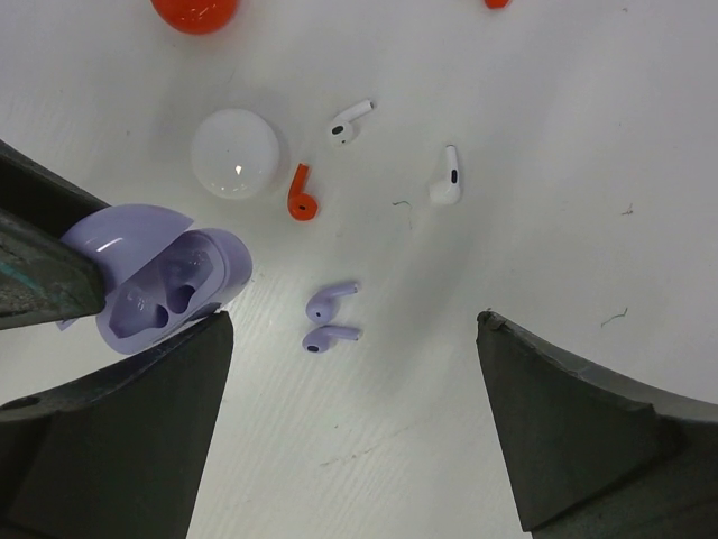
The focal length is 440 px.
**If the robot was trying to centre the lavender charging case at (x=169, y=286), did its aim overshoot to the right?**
Yes

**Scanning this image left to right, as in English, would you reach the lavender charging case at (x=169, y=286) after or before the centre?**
Before

